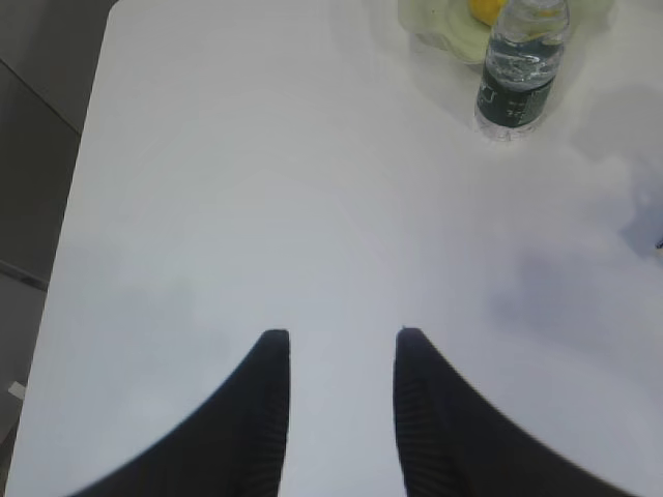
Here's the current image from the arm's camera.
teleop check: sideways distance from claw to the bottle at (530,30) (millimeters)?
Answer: It comes to 143 mm to the right.
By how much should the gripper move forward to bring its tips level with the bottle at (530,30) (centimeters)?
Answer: About 31.1 cm along the axis.
